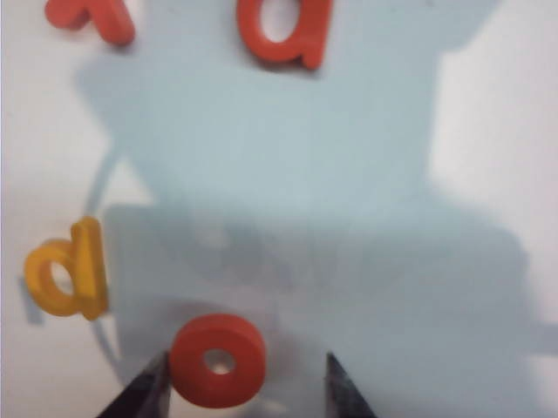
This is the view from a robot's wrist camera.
[request] If the gripper sweeps from the far left of the camera view to the far right, does it pass the yellow stemmed letter before or after passing its current position?
[reply] before
[request] If your eyes travel down the frame, which of the red-orange cross or the yellow stemmed letter is the final one they meet?
[reply] the yellow stemmed letter
[request] If the gripper must avoid moving toward the yellow stemmed letter, should it shift right or left in the camera image?
[reply] right
[request] Compared with the spot now at the image centre, does the red-orange cross slip out of the picture later or earlier when the camera turns right?
[reply] earlier
